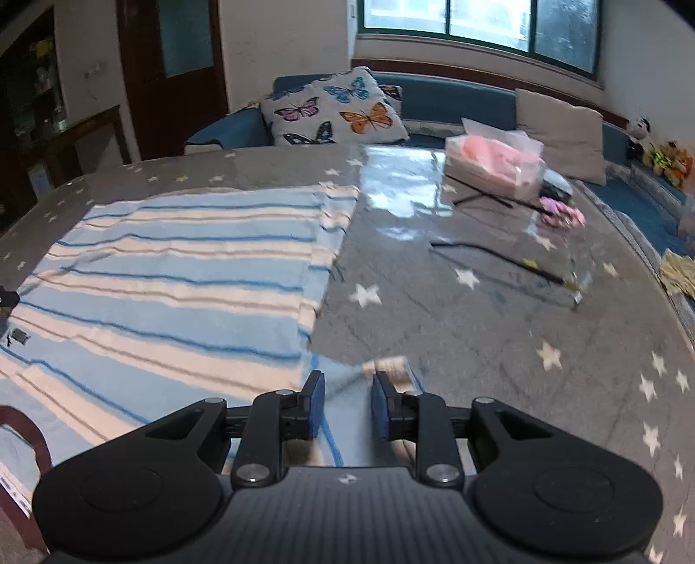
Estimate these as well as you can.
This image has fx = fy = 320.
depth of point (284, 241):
0.281 m.
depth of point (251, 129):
1.315 m.
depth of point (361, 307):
0.228 m.
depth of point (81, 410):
0.153 m.
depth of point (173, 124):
1.914 m.
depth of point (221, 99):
1.665 m.
